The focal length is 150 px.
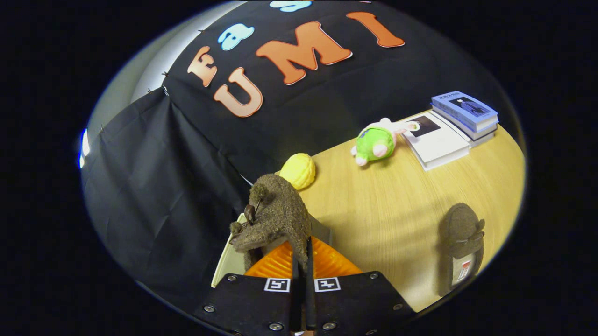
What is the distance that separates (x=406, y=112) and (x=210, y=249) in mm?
1424

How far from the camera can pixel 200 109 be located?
0.830 metres

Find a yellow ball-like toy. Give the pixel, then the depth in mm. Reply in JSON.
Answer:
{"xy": [299, 170], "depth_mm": 567}

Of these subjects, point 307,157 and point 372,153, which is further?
point 307,157

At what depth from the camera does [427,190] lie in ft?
0.902

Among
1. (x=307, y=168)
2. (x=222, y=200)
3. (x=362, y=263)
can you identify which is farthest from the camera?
(x=222, y=200)

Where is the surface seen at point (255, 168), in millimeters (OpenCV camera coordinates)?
(-360, -47, 1120)

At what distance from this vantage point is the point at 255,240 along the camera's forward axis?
11.5 cm

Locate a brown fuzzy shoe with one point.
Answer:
[275, 216]

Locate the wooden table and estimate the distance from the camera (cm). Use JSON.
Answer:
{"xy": [388, 219], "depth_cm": 29.8}

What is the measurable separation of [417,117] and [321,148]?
1.818ft

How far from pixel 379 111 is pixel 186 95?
1.301 m

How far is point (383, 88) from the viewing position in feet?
1.724

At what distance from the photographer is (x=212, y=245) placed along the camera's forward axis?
0.757 meters

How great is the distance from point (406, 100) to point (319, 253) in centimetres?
78.8

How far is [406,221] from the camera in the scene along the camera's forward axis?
261 mm

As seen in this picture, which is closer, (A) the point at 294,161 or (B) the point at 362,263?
(B) the point at 362,263

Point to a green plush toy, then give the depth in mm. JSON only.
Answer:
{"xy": [376, 142], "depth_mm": 379}

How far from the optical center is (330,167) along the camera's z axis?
0.622 m

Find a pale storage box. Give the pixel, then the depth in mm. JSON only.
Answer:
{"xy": [229, 259], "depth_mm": 280}

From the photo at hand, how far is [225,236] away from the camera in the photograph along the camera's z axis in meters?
0.858

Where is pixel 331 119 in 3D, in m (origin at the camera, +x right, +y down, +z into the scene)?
(0.142, -0.320, 0.723)
